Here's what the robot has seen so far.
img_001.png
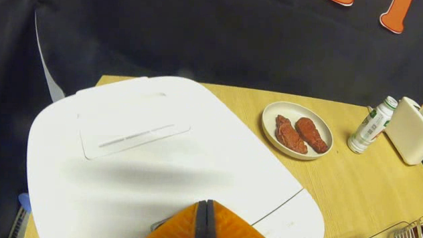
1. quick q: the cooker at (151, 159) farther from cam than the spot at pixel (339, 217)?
no
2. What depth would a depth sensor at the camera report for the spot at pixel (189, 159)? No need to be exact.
around 182 millimeters
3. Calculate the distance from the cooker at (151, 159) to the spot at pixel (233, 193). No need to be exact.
around 76 millimeters
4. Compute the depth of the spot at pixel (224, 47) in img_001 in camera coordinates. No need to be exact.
around 618 millimeters
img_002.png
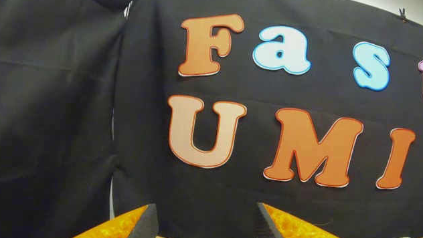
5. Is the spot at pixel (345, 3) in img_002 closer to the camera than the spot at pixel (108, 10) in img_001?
no
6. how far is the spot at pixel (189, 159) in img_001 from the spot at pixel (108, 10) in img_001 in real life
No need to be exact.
around 627 millimeters
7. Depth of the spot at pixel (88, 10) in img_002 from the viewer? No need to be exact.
around 682 millimeters
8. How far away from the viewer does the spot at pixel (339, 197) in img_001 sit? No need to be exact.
around 378 millimeters
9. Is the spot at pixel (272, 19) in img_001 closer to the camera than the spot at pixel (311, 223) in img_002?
yes
